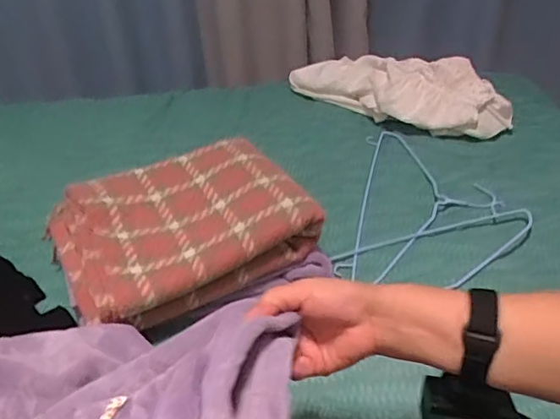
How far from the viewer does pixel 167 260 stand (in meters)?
0.673

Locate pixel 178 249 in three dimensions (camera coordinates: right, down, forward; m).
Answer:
(-0.129, 0.051, 0.689)

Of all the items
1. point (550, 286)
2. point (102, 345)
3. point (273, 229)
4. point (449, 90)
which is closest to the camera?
point (102, 345)

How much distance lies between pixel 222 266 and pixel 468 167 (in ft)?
1.711

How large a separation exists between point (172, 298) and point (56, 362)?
142 millimetres

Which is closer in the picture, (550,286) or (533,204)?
(550,286)

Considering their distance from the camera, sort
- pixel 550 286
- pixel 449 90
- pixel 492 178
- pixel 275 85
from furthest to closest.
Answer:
pixel 275 85
pixel 449 90
pixel 492 178
pixel 550 286

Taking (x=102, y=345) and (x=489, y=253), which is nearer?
(x=102, y=345)

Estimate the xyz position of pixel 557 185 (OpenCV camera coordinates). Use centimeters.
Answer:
(46.5, -4.0, 90.5)

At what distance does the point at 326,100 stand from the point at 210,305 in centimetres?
64.1

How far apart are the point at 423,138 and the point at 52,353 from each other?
752 mm

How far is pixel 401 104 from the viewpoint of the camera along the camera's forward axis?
1.052 m

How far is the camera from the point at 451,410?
1.361 feet

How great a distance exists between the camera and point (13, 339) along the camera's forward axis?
0.635m

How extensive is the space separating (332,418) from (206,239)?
0.262m

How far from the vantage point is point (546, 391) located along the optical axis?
39.8 cm

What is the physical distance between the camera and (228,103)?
1276 millimetres

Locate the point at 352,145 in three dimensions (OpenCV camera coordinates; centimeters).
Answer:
(13.9, -12.3, 104.2)

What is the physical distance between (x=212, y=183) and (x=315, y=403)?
0.335 metres

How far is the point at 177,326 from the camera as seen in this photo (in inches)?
27.41

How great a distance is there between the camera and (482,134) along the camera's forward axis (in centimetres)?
103.4

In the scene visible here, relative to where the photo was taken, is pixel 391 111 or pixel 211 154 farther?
pixel 391 111

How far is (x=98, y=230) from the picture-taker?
0.689m
